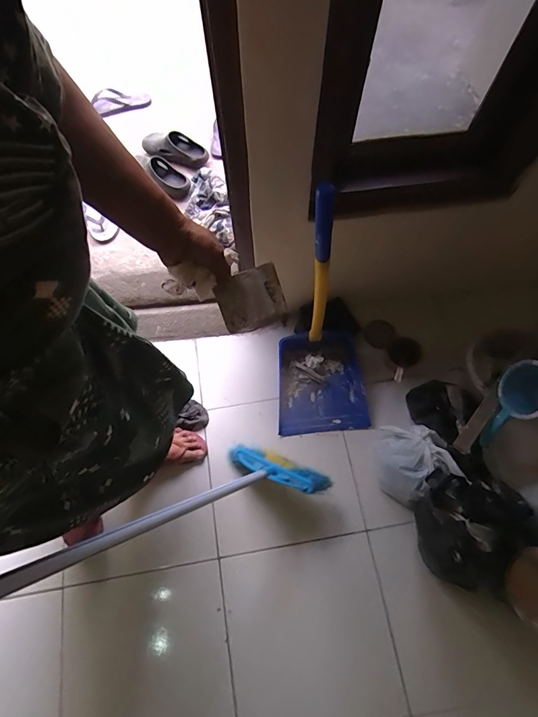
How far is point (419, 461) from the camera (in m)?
0.918
